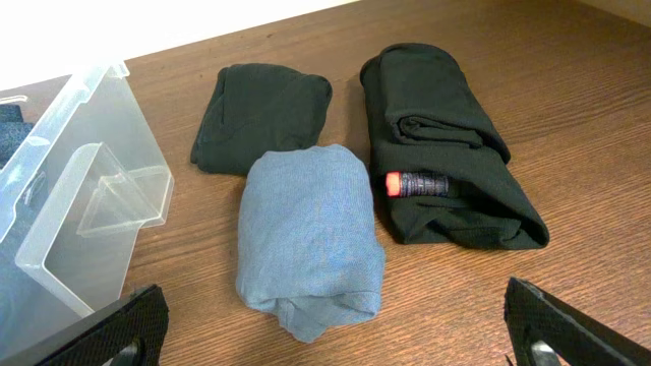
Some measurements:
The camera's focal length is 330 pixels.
**Assuming camera axes x right, y down, z forward, what's the position vector of the small red-tipped tag with respect to the gripper fingertips, in millimetres?**
(52, -33, 152)

